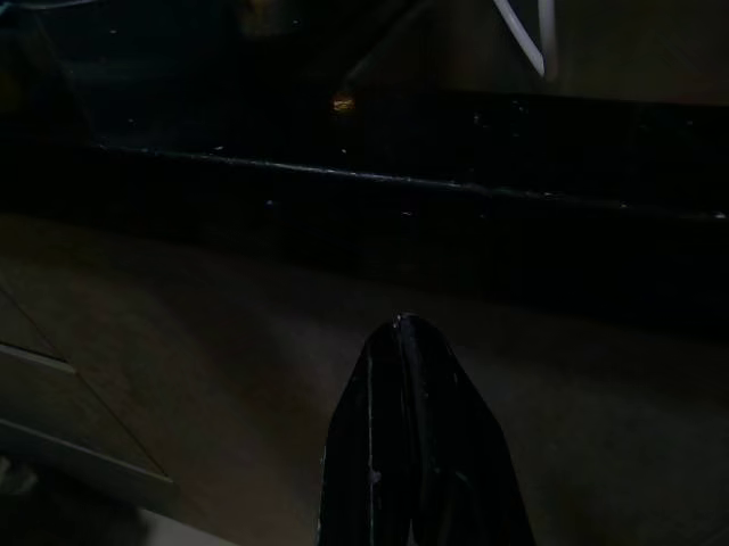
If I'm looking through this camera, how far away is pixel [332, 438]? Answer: ~7.5 cm
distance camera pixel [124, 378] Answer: ~40.8 cm
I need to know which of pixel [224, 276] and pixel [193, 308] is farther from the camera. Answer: pixel [193, 308]
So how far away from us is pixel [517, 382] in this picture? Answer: ~20.8 cm
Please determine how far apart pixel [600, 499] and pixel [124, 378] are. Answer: ~38.1 cm
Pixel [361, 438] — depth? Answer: ~7.3 cm
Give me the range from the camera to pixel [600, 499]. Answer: ~25.4 cm
